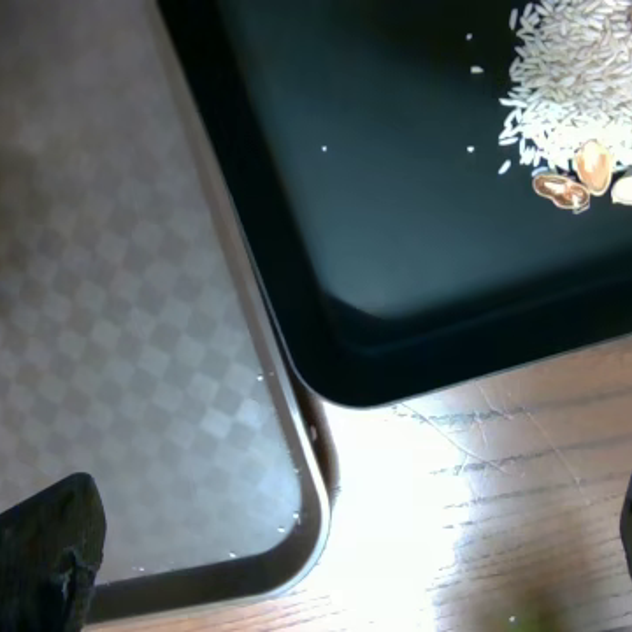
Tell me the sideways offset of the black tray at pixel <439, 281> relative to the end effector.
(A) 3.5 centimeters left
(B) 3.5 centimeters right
(B) 3.5 centimeters right
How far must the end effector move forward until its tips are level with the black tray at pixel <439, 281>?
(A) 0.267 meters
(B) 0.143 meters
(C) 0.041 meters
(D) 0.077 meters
(B) 0.143 meters
